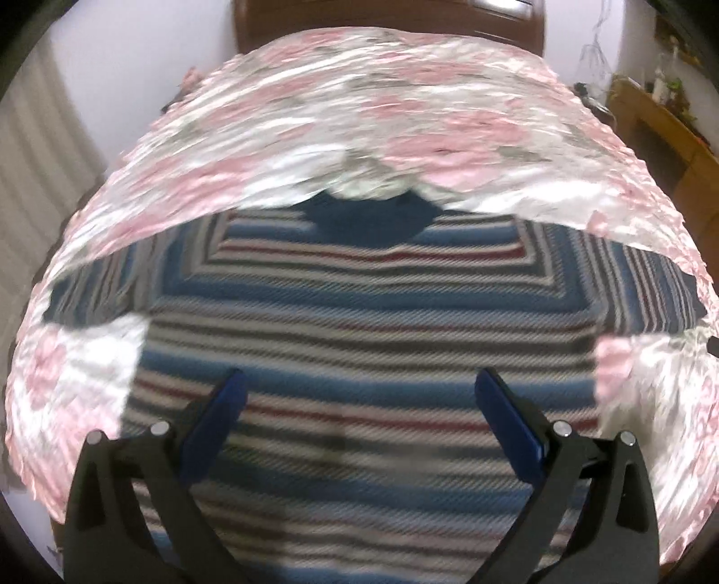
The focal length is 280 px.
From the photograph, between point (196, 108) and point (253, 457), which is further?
point (196, 108)

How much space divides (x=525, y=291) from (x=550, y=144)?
1.474ft

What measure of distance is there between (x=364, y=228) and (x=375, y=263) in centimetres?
6.0

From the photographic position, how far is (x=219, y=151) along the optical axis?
19.19 inches

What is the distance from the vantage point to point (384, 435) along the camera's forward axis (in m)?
0.213

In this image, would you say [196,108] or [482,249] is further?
[196,108]

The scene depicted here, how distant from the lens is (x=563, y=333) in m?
0.230

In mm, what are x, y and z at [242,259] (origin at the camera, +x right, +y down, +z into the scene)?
(-150, -46, 323)

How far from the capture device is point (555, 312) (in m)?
0.245

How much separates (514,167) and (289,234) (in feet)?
1.332

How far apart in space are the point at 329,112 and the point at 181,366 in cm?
60.4

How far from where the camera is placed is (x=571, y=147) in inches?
17.14

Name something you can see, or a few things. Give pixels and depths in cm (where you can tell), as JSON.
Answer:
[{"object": "wooden headboard", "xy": [386, 17]}, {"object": "dark collar", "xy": [372, 215], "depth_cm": 36.0}, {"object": "satin bedspread", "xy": [382, 112], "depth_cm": 54.1}]

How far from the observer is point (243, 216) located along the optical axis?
14.27 inches

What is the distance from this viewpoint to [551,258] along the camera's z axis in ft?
0.935

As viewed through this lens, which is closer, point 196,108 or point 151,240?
point 151,240

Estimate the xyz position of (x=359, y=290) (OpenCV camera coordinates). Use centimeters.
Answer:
(-0.2, -0.5, 29.9)

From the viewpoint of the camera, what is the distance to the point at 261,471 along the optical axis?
7.52 inches
